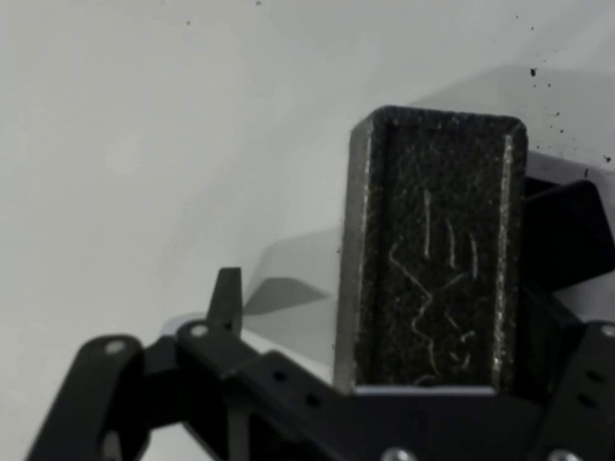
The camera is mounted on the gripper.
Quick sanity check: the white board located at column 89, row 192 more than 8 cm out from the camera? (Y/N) Y
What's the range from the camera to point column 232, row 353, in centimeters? 10.3 cm
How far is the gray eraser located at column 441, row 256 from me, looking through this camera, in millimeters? 145 mm
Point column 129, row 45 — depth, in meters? 0.158 m
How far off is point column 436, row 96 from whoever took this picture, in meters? 0.176 m
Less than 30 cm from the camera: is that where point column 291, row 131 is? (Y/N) Y
